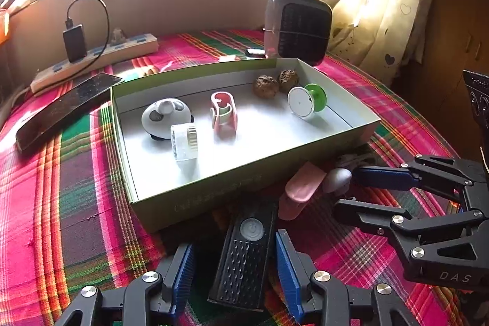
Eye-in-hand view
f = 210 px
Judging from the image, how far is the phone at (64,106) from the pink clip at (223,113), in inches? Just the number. 8
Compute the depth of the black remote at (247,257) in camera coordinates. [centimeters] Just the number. 10
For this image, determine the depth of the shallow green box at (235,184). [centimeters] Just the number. 13
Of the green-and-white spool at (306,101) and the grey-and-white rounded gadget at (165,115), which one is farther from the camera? green-and-white spool
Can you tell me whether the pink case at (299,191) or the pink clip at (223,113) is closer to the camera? pink case
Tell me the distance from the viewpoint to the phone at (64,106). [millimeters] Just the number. 190
